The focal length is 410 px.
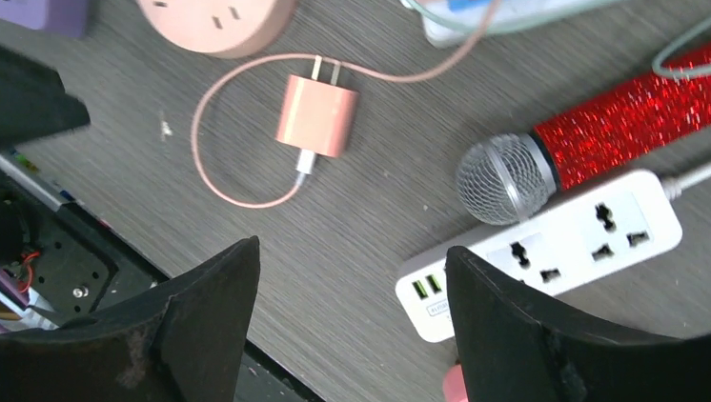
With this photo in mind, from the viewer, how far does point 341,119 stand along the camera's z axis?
0.824 feet

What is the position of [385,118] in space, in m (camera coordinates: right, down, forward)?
(0.020, -0.054, 0.270)

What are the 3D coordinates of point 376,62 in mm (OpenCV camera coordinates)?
(14, -88, 264)

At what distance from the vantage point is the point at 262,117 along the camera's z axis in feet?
0.945

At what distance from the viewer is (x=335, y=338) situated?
311 mm

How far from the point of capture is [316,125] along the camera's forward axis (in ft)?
0.829

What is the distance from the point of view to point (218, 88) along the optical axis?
29.1cm

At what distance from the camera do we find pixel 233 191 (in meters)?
0.305

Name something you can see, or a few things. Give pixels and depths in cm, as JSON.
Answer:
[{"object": "pink charger", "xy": [315, 115], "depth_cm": 25.2}, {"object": "white power strip", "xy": [544, 252], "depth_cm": 23.5}, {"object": "red microphone", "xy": [639, 110], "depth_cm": 20.5}]

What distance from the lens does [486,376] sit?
9.9 centimetres

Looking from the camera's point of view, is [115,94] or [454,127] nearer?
[454,127]

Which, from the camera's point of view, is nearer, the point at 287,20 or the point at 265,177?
the point at 287,20

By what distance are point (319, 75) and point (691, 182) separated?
0.229m

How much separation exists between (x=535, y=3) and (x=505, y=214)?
111mm

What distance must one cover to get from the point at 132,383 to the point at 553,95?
0.831 ft

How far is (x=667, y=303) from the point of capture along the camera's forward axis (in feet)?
0.834

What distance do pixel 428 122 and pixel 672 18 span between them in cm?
14.3

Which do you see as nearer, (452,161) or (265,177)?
(452,161)
